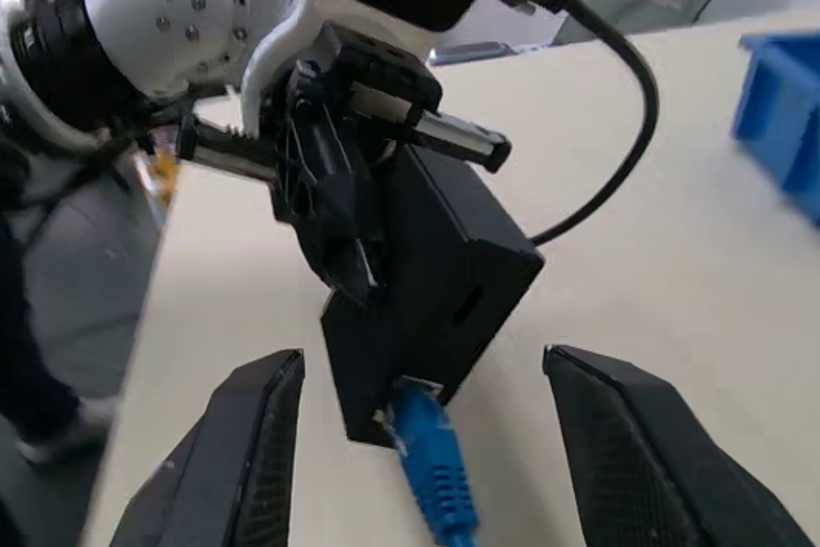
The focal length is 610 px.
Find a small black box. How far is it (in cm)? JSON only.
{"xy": [466, 265], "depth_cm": 11.4}
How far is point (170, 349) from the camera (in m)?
0.331
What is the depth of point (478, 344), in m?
0.127
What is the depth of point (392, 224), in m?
0.138
